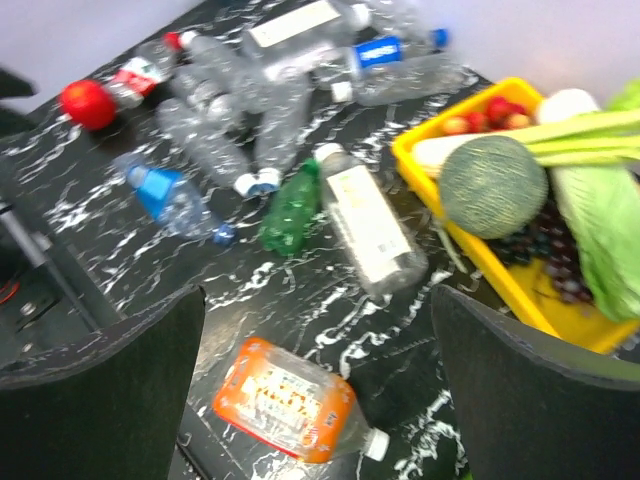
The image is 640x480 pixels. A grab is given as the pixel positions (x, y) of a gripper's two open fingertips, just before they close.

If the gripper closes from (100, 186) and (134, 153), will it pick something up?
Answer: No

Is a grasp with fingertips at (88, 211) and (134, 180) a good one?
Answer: No

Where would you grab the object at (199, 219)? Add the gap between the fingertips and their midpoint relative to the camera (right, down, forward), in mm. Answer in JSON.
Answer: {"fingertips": [[142, 210], [178, 164]], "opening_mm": 87, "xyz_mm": [-240, -84, 575]}

